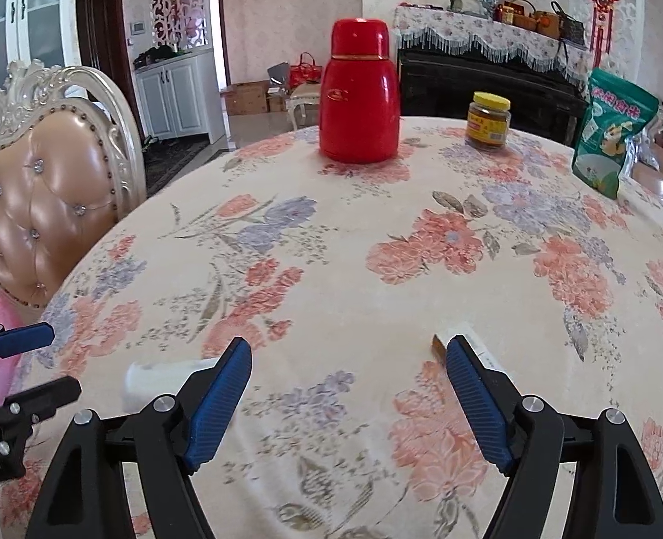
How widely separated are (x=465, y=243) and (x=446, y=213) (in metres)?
0.061

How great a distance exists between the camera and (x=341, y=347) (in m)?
0.238

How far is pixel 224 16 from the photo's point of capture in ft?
9.068

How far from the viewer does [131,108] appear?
7.628 feet

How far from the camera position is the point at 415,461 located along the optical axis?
16.8 centimetres

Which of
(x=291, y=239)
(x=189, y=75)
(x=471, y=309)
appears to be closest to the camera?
(x=471, y=309)

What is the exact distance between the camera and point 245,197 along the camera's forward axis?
0.410 metres

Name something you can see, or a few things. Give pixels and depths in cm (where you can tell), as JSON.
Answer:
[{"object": "box", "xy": [480, 348]}, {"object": "yellow-lidded jar", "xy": [489, 127], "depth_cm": 48.7}, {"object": "red thermos", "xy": [359, 93], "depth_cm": 39.8}, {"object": "padded chair", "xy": [42, 203]}, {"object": "wrapper", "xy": [163, 375], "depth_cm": 19.2}, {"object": "green snack bag", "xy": [611, 133]}]

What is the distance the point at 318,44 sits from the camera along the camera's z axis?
2980mm

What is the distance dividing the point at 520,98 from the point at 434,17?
0.835 m

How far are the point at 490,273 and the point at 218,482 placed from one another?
0.995 feet

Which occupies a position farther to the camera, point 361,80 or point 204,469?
point 361,80

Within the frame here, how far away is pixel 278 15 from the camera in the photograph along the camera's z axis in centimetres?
275.4

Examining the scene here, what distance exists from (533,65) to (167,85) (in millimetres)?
3231

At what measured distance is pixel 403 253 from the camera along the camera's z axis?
0.315m

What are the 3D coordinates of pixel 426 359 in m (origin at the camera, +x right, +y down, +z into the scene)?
(0.073, 0.071, 0.224)

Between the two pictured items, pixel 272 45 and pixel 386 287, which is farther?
pixel 272 45

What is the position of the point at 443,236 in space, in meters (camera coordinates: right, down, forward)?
(0.127, -0.037, 0.333)
